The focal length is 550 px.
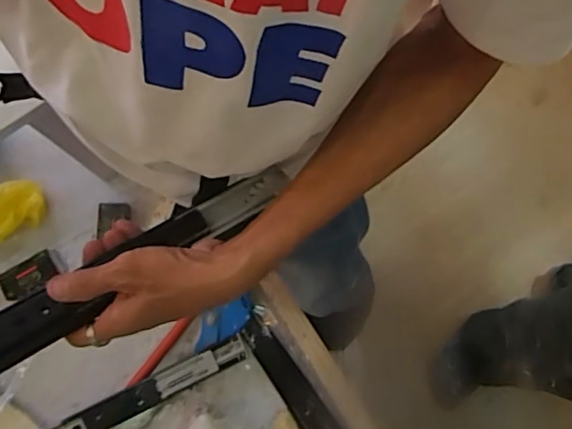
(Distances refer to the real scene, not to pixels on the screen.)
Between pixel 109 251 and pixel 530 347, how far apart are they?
0.756m

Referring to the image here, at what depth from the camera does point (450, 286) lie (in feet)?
4.360

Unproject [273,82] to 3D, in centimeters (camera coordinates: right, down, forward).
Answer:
(-0.5, -7.2, 29.4)

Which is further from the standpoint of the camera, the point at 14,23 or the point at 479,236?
the point at 479,236

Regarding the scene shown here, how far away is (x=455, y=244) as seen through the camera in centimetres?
134.0

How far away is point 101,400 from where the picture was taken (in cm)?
93.3

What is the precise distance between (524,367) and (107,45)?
34.20 inches

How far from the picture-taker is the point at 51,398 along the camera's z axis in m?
0.939

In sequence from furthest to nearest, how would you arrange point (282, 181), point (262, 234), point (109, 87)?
point (282, 181), point (262, 234), point (109, 87)

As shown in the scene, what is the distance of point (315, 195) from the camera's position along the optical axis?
1.244 ft

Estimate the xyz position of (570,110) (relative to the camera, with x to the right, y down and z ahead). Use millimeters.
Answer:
(731, -267, 1322)

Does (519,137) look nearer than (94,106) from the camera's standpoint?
No

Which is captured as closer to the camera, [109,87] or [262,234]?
[109,87]

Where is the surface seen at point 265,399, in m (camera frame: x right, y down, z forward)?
(-0.028, 0.299, 0.926)

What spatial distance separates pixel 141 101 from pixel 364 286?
708mm

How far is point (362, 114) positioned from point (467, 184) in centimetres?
104.9

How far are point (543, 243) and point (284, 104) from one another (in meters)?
1.160

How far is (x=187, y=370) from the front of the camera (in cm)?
90.6

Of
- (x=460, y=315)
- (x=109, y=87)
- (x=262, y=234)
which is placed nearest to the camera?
(x=109, y=87)

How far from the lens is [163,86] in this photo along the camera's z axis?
31.0 centimetres

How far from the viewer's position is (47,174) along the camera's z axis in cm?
98.0

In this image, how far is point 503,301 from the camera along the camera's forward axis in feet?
4.251

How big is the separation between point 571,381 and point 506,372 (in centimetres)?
22.7
